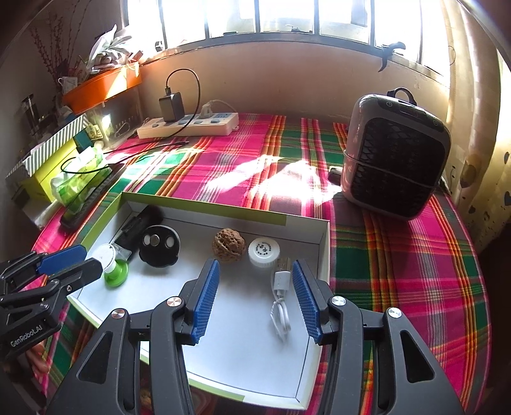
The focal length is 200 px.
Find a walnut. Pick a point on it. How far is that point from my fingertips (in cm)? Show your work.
Where the fingertips would meet: pixel (255, 268), depth: about 12.9 cm
Walnut: pixel (229, 245), depth: about 16.0 cm
Forward = object depth - fingertip depth = 16.0 - 12.9 = 3.1 cm
Right of the fingertips: about -2.2 cm
Down from the fingertips: about -1.0 cm
Total distance = sqrt(forward^2 + right^2 + down^2) = sqrt(3.1^2 + (-2.2)^2 + (-1.0)^2) = 3.9 cm
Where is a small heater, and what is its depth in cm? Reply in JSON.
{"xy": [395, 159], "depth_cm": 15.0}
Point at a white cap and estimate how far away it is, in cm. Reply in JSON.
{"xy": [264, 252], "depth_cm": 16.1}
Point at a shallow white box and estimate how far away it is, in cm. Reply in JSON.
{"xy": [207, 207], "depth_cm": 18.5}
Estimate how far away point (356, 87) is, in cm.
35.1
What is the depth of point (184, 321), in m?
0.07
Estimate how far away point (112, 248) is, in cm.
15.2
